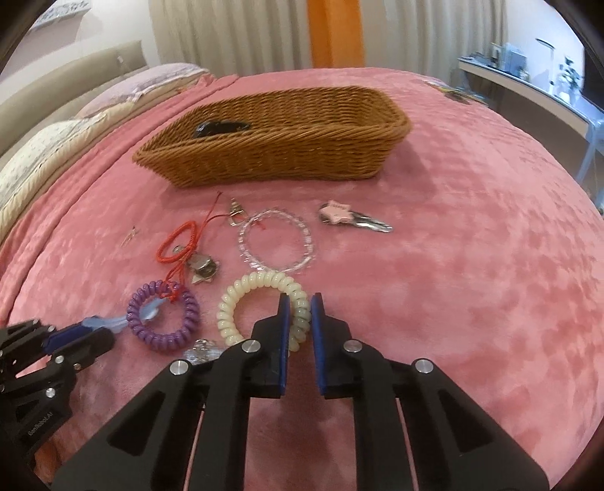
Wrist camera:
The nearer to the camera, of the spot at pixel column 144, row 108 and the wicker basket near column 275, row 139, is the wicker basket near column 275, row 139.
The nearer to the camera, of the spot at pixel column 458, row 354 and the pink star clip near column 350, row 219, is the spot at pixel column 458, row 354.
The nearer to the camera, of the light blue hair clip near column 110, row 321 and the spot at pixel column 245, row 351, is the spot at pixel column 245, row 351.
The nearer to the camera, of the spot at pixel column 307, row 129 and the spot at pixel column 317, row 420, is the spot at pixel column 317, row 420.
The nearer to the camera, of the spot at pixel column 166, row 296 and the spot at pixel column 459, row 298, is the spot at pixel column 459, row 298.
